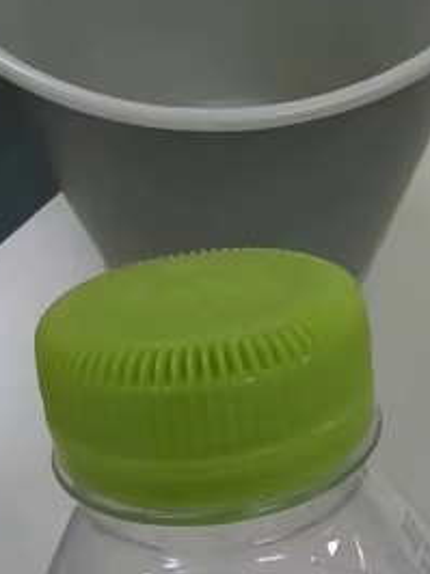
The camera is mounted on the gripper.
Question: ok so the surface at <428, 72> and the surface at <377, 193>, which one is further away from the camera in this shot
Answer: The surface at <377, 193>.

Question: Tell me how far into the scene the surface at <35, 389> sits, measured from the camera. (in centimetres)
Answer: Around 45.1 cm.

Question: From the camera's point of view, is the surface at <390, 152> more than 20 cm away?
Answer: Yes.

Question: In this picture, how far from the camera is the surface at <24, 534>? (in centimetres)
Answer: Around 41.9 cm.

Question: At what distance from the camera does the surface at <284, 175> appear? (in centimetres)
Answer: Around 27.1 cm.

